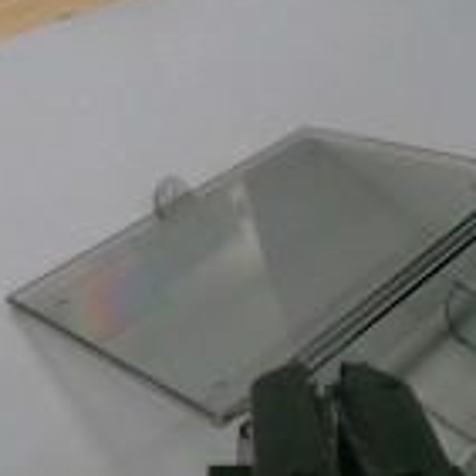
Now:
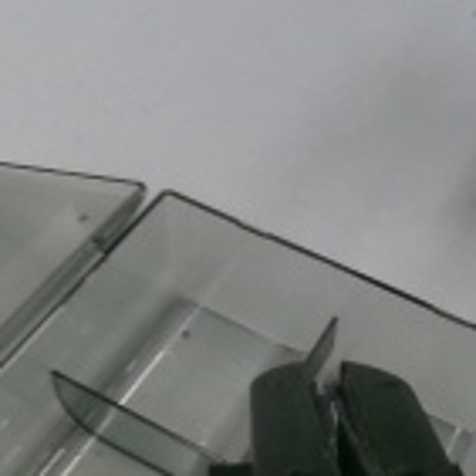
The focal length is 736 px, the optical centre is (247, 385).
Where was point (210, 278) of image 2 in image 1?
out of view
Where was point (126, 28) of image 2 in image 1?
[466, 72]
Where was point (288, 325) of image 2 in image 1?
out of view
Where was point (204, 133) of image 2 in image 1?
out of view
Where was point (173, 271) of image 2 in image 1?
out of view
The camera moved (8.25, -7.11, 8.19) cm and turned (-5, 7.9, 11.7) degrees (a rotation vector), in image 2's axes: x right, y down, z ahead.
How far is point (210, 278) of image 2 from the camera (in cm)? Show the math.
Same point in image 1: out of view, so can't triangulate
Depth by eye ≈ 23.8 cm
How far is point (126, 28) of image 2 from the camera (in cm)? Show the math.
Same point in image 1: (466, 72)
Lens distortion: small
Corrected for the turn = (466, 72) rotated by (5, -7.9, -11.7) degrees = (292, -26)
Shift in x = 292 − 126 = 166 px
Pixels from centre = 292 − 247 = 45 px
Depth = (focal length × move right − pixels from centre × move ahead) / shift = (736 × 8.25 − 45 × 8.19) / 166 = (6072 − 368.55) / 166 = 5703.45 / 166 = 34.4 cm
